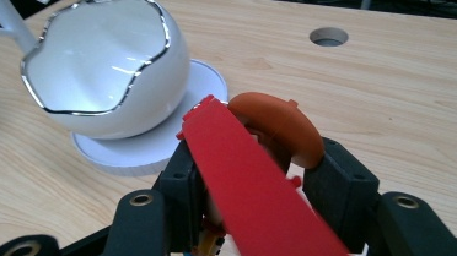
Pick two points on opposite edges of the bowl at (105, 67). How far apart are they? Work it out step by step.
Physical size ~ 13.6 cm
Edge pixels: (21, 69), (188, 69)
Size in pixels = 188 - 21 = 167 px
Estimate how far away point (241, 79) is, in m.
0.316
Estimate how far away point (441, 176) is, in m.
0.211
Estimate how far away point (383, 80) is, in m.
0.287
